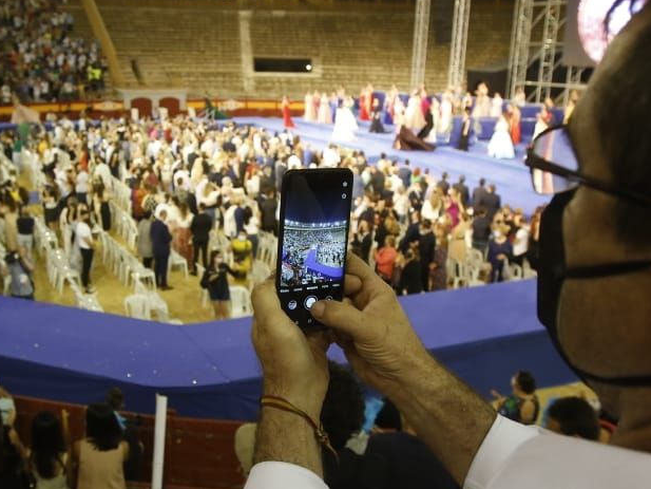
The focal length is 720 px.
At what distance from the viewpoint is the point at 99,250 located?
11.9m

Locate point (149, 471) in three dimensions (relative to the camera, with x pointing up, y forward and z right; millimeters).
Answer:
(-1683, 5117, -1313)

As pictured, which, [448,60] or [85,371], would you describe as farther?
[448,60]

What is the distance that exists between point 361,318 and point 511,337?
5894mm

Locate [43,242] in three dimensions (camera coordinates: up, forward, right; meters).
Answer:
(0.02, 11.20, -4.59)

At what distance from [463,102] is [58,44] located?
64.1 ft

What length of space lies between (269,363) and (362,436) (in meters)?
2.13

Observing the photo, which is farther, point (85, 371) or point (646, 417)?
point (85, 371)

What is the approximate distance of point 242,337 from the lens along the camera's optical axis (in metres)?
6.39

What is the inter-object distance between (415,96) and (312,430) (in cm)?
2034

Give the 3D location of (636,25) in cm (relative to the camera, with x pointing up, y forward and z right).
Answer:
(21, 72, 29)

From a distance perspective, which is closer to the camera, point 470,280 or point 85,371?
point 85,371

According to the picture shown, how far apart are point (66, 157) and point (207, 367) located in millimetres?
11099

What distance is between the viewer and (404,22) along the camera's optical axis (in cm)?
3771

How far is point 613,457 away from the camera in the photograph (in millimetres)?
697

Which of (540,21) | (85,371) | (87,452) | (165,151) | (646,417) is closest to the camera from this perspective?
(646,417)

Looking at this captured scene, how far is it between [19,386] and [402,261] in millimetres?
5490

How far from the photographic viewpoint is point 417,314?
7.19 m

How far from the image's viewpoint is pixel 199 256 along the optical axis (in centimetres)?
1134

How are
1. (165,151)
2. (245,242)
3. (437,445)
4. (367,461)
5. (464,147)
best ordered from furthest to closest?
(464,147)
(165,151)
(245,242)
(367,461)
(437,445)

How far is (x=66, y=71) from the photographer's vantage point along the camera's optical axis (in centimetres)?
2975

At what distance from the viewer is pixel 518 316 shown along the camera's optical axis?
7.26m

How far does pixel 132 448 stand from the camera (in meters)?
4.94
